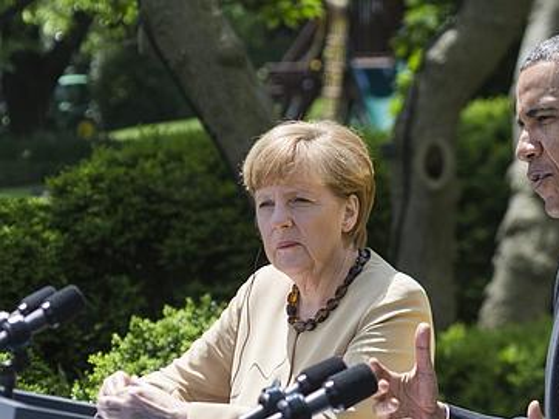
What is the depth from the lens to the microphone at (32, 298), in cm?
738.7
